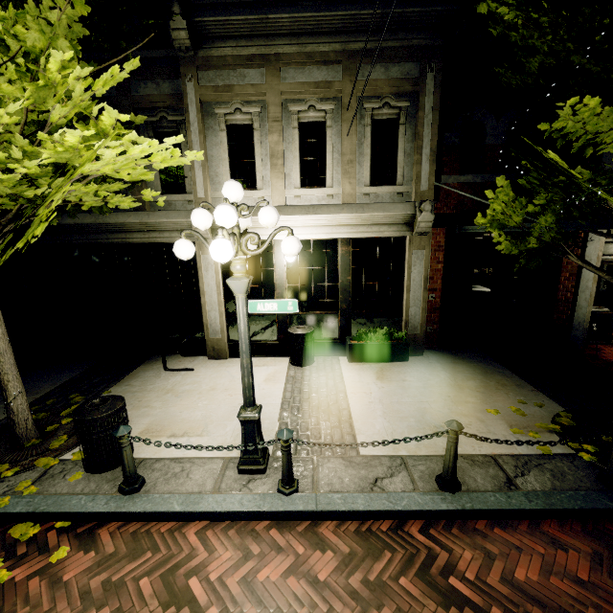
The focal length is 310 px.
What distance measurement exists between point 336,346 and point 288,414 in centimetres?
288

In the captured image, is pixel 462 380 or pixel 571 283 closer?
pixel 462 380

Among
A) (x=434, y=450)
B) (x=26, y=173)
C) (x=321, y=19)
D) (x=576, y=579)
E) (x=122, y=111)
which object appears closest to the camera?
(x=576, y=579)

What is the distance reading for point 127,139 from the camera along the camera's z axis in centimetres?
324

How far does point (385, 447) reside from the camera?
4.52 meters

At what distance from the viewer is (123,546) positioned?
3324 millimetres

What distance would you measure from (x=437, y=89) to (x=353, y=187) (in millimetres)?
2549

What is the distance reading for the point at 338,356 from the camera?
25.9ft

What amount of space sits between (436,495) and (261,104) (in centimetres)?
764

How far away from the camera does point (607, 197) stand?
2.99m

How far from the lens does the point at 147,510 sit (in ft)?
11.7

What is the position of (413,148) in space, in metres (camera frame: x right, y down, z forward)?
(2.39, -3.53, 6.87)

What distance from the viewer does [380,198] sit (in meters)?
7.12

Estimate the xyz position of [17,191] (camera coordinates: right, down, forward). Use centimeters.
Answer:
(-301, -120, 320)

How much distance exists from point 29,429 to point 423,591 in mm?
5883

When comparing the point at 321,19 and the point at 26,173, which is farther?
the point at 321,19

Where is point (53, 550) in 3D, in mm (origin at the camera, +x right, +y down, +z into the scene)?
(-2732, 2628, 3305)

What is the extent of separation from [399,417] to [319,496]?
216 centimetres

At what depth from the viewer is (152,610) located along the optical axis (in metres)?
2.74

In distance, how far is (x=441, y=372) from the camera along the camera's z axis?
689 cm

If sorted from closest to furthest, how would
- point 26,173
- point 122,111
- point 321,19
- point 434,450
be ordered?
point 26,173
point 434,450
point 321,19
point 122,111

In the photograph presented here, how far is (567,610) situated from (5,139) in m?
6.72

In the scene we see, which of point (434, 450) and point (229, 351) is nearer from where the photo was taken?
point (434, 450)
